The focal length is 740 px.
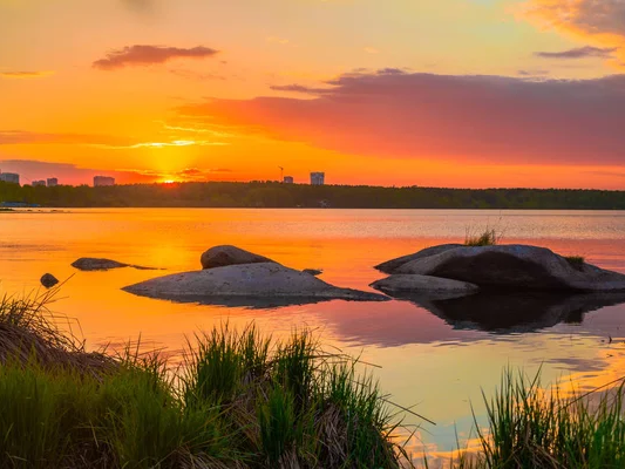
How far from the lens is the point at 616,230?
7675cm

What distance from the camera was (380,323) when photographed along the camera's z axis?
14965mm

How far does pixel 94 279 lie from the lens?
22.8 meters

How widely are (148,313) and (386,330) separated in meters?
5.24

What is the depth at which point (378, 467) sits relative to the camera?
21.2ft

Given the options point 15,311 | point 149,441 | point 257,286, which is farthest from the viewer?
point 257,286

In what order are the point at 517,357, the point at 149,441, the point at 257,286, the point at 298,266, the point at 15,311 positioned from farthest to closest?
the point at 298,266
the point at 257,286
the point at 517,357
the point at 15,311
the point at 149,441

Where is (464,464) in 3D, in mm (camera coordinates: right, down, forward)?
(1192, 1802, 5778)

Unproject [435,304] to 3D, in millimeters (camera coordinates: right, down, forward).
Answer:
(3026, 1716, 18152)

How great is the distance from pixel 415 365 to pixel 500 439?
507 cm

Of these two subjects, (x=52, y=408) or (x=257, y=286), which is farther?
(x=257, y=286)

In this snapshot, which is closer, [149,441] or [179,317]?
[149,441]

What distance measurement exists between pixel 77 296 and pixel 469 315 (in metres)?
9.80

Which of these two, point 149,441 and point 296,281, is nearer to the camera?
point 149,441

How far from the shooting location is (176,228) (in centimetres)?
7974

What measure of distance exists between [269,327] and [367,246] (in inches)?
1235

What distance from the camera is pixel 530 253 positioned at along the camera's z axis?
21.9 metres

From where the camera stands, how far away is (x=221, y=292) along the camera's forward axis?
1909 centimetres

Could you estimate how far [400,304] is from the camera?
58.9 feet

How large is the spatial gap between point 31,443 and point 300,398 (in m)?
2.66

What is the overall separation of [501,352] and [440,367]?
67.6 inches

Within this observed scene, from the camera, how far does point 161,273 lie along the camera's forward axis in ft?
84.6

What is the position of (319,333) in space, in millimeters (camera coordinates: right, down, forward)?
(127, 1790, 13308)
